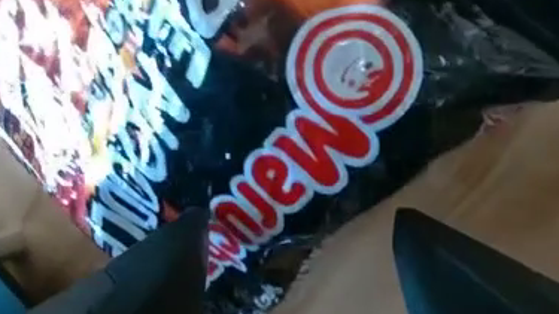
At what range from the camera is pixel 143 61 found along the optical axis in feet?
0.324

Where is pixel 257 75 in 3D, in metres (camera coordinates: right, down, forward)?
(-0.004, -0.015, 0.089)

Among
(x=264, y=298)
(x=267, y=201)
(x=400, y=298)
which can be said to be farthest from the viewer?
(x=400, y=298)

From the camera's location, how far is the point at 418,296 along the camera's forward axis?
94 mm

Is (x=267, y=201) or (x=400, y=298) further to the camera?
(x=400, y=298)

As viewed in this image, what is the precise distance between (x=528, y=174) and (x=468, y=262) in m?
0.063

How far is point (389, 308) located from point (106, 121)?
0.322 feet

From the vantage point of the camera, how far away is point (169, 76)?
9.7 cm

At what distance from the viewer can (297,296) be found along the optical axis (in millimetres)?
157

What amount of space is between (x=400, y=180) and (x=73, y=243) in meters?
0.143

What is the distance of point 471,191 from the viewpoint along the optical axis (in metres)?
0.136

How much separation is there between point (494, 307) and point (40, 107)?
0.111m

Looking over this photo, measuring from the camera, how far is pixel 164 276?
71 millimetres

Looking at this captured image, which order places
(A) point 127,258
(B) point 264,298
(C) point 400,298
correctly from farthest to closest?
(C) point 400,298, (B) point 264,298, (A) point 127,258

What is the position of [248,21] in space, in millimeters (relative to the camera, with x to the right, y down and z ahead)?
(-6, -25, 88)

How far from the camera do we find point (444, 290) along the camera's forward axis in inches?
3.33

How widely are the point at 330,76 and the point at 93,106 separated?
0.190 feet

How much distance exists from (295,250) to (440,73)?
0.047m

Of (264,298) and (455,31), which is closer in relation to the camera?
(455,31)

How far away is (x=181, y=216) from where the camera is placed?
3.86 inches

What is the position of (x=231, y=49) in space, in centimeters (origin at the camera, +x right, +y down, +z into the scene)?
(-0.9, -2.0, 9.0)

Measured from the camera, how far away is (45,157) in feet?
0.416

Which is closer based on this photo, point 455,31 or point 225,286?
point 455,31
